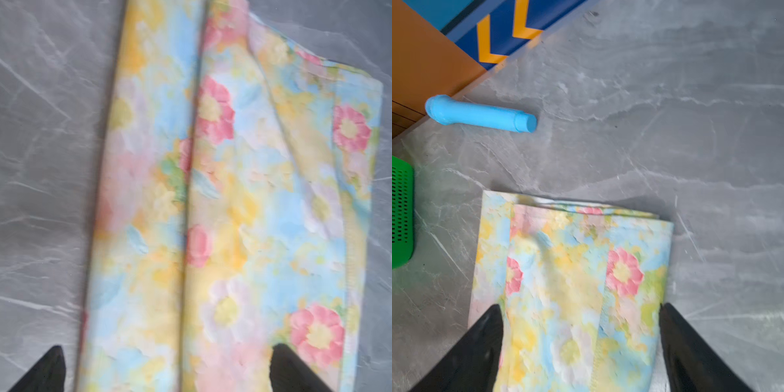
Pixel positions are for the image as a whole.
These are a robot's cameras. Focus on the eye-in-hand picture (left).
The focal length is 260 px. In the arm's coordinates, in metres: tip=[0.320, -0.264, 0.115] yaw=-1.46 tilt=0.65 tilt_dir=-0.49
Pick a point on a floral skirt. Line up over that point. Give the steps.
Floral skirt: at (231, 223)
Going straight down, the gripper lands at: (115, 301)
Offset right in the picture ≈ 0.085 m
Offset up in the picture ≈ 0.048 m
Picture right, in the arm's axes = (cos(yaw), sin(yaw)) = (cos(-1.46), sin(-1.46)) = (0.111, -0.994)
Picture up, in the arm's axes = (-sin(yaw), cos(yaw)) = (0.994, 0.111)
Move = offset right * picture right + offset up * picture up = 0.085 * (0.111, -0.994) + 0.048 * (0.994, 0.111) = (0.057, -0.079) m
Target = tip + move = (0.320, -0.264) + (0.057, -0.079) = (0.377, -0.343) m
Length of the move = sqrt(0.057^2 + (-0.079)^2) = 0.097 m
Already lined up (within 0.02 m)? 0.097 >= 0.02, so no
